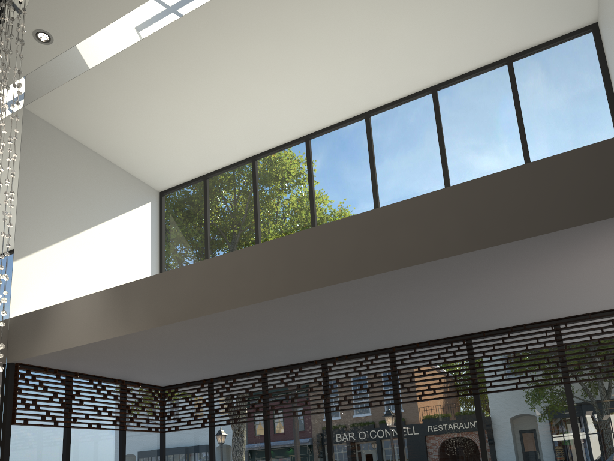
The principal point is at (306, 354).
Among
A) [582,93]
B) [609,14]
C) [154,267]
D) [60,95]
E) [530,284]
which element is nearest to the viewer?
[530,284]

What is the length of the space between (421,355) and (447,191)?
2.48 metres

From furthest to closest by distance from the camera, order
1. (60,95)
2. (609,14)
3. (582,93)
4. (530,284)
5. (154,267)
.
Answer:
1. (154,267)
2. (60,95)
3. (582,93)
4. (609,14)
5. (530,284)

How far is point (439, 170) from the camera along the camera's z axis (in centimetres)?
609

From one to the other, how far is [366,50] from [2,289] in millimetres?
4744

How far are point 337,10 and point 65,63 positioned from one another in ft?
9.73

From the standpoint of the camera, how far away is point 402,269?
360 centimetres

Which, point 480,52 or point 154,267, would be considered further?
point 154,267

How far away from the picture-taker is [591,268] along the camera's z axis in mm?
3819

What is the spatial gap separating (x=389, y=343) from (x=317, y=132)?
10.5ft

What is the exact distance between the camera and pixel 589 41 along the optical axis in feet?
18.2

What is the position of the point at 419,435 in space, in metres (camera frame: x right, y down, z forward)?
(1.23, 0.88, 5.66)

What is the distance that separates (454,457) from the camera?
5.46 metres

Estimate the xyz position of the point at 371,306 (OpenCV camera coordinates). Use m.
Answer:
(0.55, -0.41, 4.38)

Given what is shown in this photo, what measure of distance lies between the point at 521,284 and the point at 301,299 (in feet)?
5.71

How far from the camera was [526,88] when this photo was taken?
18.9 ft

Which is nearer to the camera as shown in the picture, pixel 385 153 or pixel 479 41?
pixel 479 41

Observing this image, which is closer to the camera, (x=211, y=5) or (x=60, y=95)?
(x=211, y=5)

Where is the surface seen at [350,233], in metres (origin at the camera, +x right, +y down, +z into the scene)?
(0.32, -0.89, 3.82)

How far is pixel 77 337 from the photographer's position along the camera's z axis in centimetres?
504

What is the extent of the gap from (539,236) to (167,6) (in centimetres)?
423

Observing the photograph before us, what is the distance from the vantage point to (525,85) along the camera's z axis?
578 cm

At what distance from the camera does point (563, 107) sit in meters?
5.55
